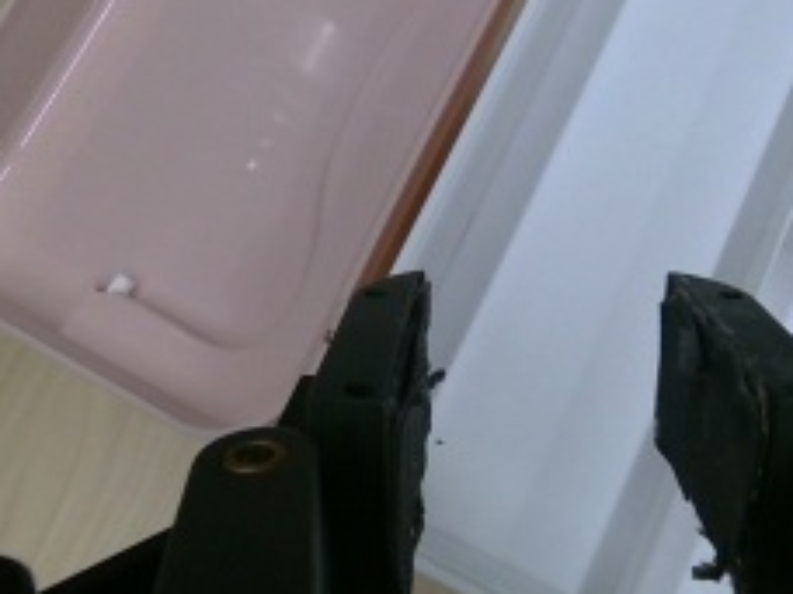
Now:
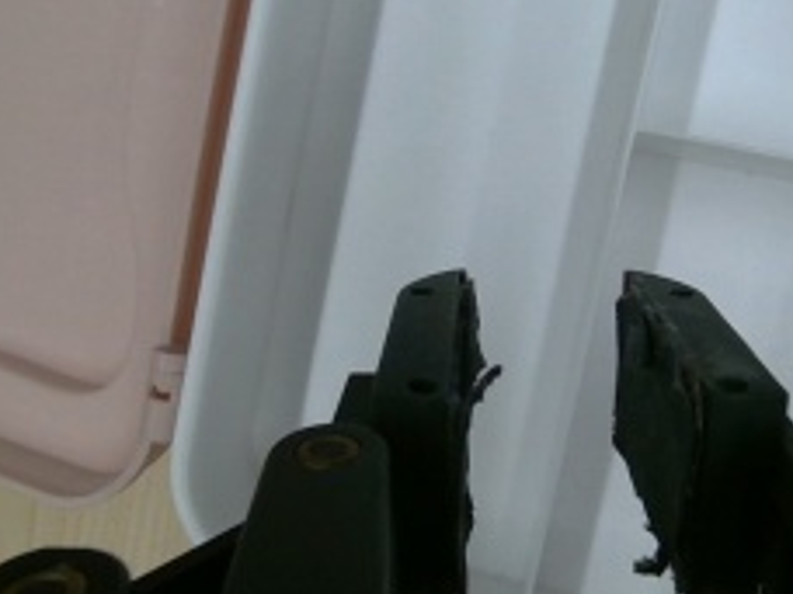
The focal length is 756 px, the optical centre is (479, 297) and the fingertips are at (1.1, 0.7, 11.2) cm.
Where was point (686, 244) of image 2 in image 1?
out of view
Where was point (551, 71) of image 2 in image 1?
[717, 159]
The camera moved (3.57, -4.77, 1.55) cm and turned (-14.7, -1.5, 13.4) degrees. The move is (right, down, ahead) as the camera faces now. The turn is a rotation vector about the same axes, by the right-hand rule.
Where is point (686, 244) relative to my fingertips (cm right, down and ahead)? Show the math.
Same point in image 1: out of view, so can't triangulate
Estimated depth ≈ 16.5 cm
Right of the camera = (x - centre x) × depth / focal length = (686 - 479) × 16.5 / 756 = 4.5 cm
Down from the camera = (y - centre y) × depth / focal length = (244 - 297) × 16.5 / 756 = -1.2 cm
From the fingertips = (right, down, depth) - fingertips = (4.5, -1.2, 16.5) - (1.1, 0.7, 11.2) = (3.4, -1.9, 5.3) cm
Between the fingers? no
